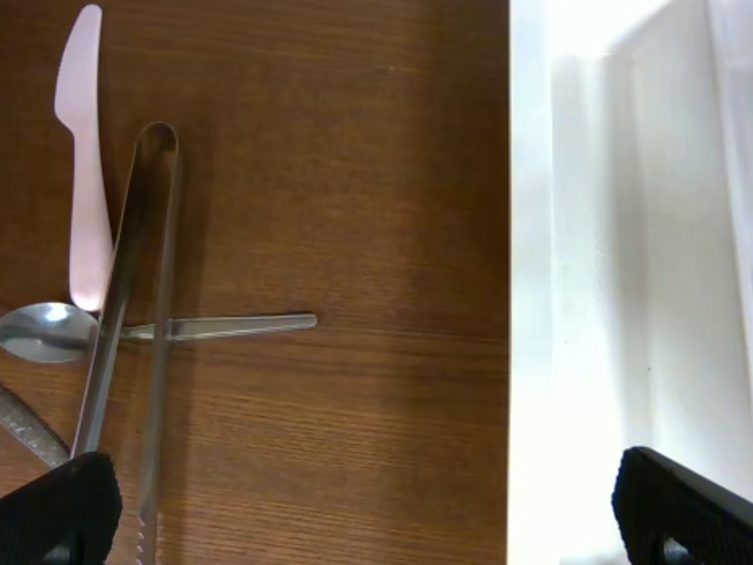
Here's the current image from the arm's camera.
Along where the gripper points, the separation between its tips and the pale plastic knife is two hundred twenty-eight millimetres.
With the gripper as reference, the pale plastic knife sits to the left.
